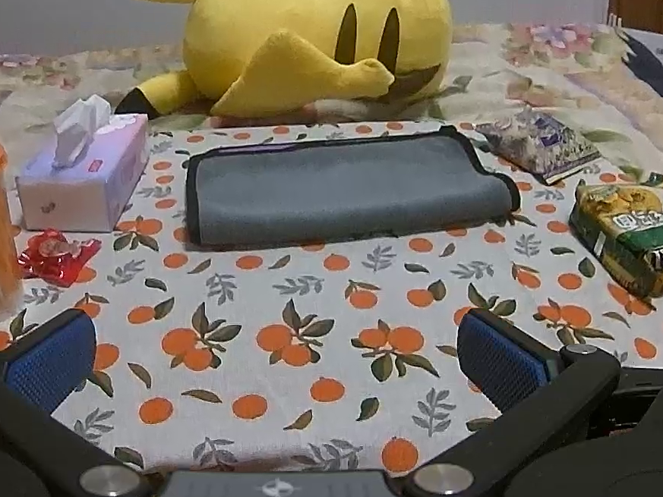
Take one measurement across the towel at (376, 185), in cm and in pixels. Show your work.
Actual span ≈ 30.6 cm
Edge pixels: (185, 205), (501, 173)
Span in pixels = √((501 - 185)² + (205 - 173)²) = 318 px
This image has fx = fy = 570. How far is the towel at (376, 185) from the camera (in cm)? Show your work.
Distance from the camera = focal length · actual span / span in pixels = 570 · 30.6 / 318 = 54.8 cm
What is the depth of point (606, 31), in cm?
107.1
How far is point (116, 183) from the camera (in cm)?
50.3
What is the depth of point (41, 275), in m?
0.435
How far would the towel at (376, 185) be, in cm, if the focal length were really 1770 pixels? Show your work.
Distance from the camera = focal length · actual span / span in pixels = 1770 · 30.6 / 318 = 170.3 cm
